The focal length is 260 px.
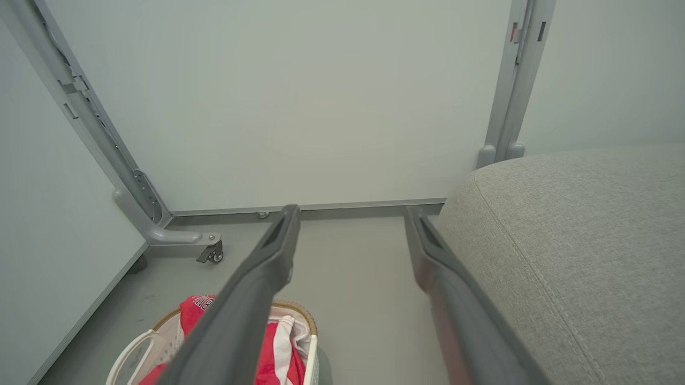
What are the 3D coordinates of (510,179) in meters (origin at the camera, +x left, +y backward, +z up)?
(-0.231, -0.356, 0.016)

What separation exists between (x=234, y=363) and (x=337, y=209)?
841mm

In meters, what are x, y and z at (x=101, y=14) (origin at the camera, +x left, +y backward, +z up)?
(0.516, -0.529, 0.381)

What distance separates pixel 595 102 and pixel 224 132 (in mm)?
903

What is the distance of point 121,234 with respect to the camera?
26.08 inches

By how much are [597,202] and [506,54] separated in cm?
41.0

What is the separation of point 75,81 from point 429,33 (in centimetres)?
82.2

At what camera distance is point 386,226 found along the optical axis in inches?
31.60

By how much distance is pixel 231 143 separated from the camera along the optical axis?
27.61 inches

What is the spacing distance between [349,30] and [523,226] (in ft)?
1.589

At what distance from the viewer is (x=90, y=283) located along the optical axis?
0.577 m

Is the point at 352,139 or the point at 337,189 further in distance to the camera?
the point at 337,189

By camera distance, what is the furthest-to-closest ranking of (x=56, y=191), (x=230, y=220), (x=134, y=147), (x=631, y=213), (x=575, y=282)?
(x=230, y=220) > (x=134, y=147) > (x=56, y=191) > (x=631, y=213) > (x=575, y=282)

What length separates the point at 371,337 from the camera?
1.770ft

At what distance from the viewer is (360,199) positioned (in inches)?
30.78

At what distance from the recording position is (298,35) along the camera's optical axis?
0.546m

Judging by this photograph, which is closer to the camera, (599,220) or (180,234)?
(599,220)

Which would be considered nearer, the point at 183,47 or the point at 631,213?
the point at 631,213

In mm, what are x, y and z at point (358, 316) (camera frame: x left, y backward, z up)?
(-37, -581, -278)

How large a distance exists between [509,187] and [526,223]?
0.066 m

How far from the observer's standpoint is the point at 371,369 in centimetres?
49.2

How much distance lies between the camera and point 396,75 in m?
0.581

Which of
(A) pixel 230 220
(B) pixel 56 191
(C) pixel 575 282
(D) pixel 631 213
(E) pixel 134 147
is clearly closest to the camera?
(C) pixel 575 282
